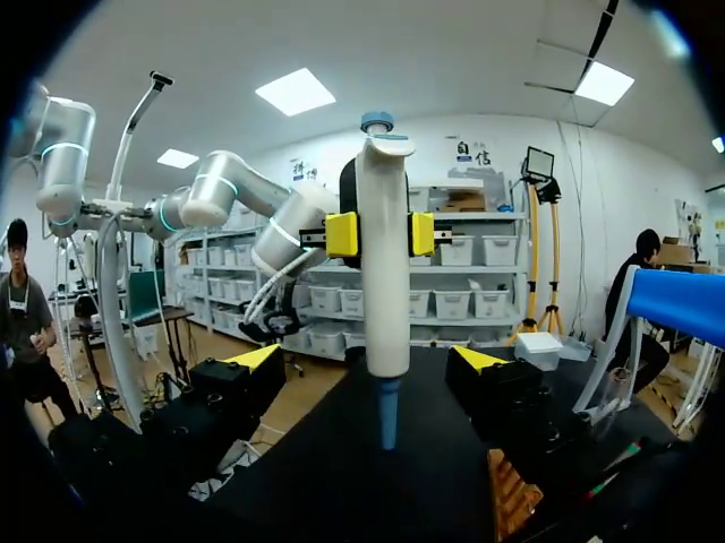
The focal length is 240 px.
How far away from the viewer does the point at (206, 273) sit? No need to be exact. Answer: 2.79 meters.
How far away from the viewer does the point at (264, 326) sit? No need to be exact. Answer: 1.76 meters.
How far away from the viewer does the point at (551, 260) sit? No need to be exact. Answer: 1.84 meters.
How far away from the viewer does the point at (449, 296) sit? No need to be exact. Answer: 1.72 meters.
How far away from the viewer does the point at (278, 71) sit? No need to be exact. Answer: 1.47 meters.
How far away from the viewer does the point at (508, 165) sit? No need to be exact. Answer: 2.00 meters.
